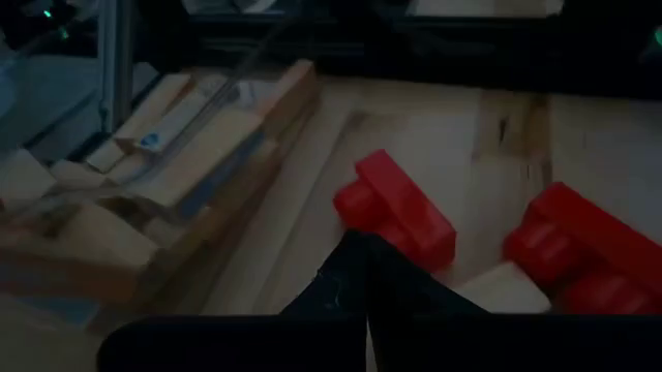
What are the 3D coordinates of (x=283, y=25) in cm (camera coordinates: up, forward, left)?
(15.7, 32.4, 4.6)

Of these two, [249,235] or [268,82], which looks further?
[268,82]

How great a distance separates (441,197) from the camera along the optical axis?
19.9 cm

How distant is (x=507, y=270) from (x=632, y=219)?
7.8 centimetres

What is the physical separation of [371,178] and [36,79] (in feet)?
1.409

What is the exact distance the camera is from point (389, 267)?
0.257ft

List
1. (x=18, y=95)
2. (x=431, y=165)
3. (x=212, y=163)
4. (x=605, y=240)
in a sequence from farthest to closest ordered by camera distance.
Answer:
1. (x=18, y=95)
2. (x=431, y=165)
3. (x=212, y=163)
4. (x=605, y=240)

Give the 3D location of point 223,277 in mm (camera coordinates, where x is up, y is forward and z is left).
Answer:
(-50, 188, 60)

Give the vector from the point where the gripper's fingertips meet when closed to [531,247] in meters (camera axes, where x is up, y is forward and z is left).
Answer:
(-0.008, 0.041, -0.079)

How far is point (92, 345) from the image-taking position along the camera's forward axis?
17.4 centimetres

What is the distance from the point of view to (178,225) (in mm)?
173

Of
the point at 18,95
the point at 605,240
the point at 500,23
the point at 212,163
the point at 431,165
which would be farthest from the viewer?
the point at 18,95

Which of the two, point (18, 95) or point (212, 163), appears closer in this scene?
point (212, 163)

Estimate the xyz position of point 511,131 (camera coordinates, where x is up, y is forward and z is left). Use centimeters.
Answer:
(3.8, 22.7, -12.2)

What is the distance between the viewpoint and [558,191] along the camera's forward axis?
0.158m

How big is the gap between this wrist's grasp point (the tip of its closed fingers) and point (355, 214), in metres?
0.068

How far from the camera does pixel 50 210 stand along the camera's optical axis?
0.176 meters

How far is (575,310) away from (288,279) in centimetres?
13.1

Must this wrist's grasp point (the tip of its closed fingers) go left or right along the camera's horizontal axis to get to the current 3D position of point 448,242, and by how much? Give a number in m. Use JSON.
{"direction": "right", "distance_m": 0.044}

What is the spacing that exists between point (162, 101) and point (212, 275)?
145mm

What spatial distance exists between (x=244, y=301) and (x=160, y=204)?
0.214 feet

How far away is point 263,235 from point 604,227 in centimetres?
17.0

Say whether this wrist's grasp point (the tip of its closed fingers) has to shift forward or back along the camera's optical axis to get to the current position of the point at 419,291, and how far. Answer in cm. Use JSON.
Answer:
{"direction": "back", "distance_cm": 4.3}

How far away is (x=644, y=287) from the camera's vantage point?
12.8cm

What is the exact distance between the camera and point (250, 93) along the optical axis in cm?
29.7

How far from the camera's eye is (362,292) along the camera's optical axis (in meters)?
0.066
